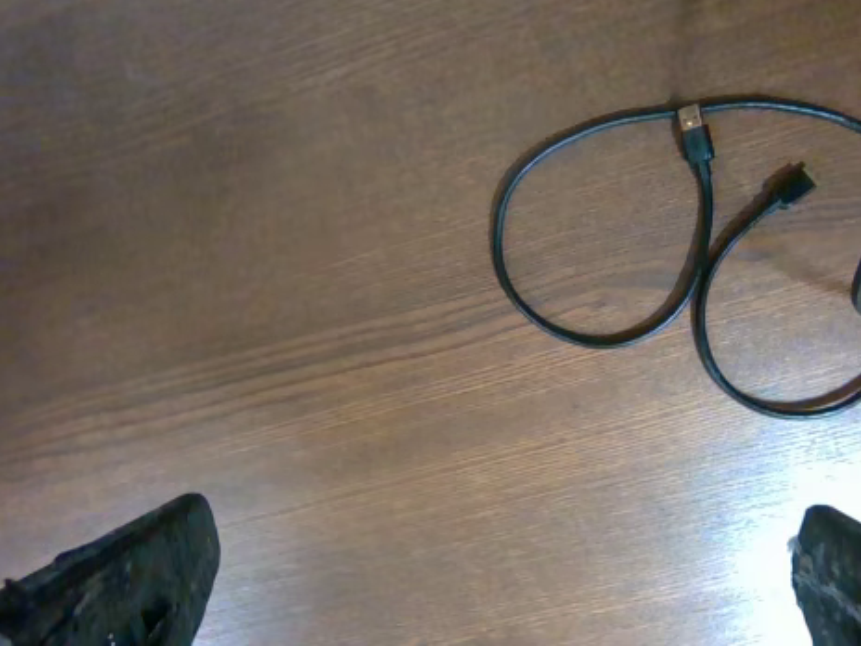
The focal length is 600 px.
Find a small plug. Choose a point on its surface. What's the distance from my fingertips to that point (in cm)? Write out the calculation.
Where the fingertips would meet: pixel (509, 532), depth: about 9.5 cm
Small plug: pixel (694, 132), depth: about 34.0 cm
Ahead = object depth - fingertip depth = 34.0 - 9.5 = 24.5 cm
Right of the fingertips: about 10.5 cm
Down from the fingertips: about -13.6 cm
Distance = sqrt(ahead^2 + right^2 + down^2) = sqrt(24.5^2 + 10.5^2 + (-13.6)^2) = 29.9 cm
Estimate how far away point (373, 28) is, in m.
0.36
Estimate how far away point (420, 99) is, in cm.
36.3
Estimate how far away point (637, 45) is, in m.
0.35
